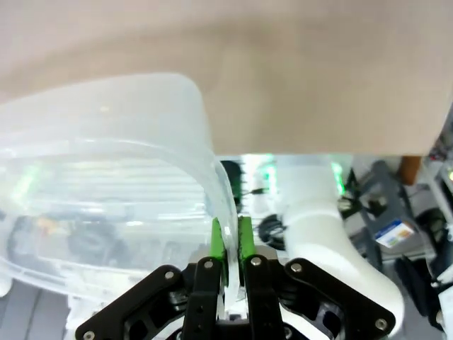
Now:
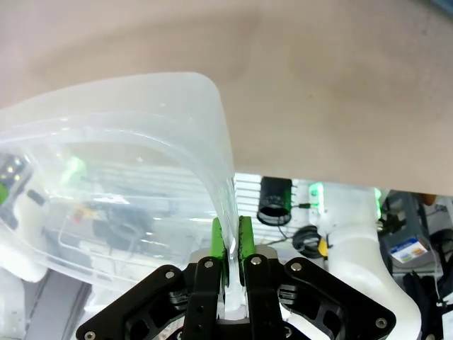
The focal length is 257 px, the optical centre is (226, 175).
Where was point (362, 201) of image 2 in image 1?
[317, 176]
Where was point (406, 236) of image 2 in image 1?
[389, 219]
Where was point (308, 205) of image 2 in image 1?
[261, 190]
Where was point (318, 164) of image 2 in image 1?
[248, 134]
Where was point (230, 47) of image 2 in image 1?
[128, 21]
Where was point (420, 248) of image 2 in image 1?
[405, 229]
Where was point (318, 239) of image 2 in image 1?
[281, 228]
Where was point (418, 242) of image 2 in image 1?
[402, 223]
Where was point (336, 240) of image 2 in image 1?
[290, 220]
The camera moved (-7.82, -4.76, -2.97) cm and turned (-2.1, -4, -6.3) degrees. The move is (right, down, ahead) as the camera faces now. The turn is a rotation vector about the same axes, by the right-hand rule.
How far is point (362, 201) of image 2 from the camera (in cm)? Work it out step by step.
In image 1: (317, 176)
Lens distortion: too large to triangulate
Estimated depth ≈ 48.0 cm
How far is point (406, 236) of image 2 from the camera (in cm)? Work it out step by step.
In image 1: (389, 219)
Lens distortion: too large to triangulate
Estimated depth ≈ 127.9 cm
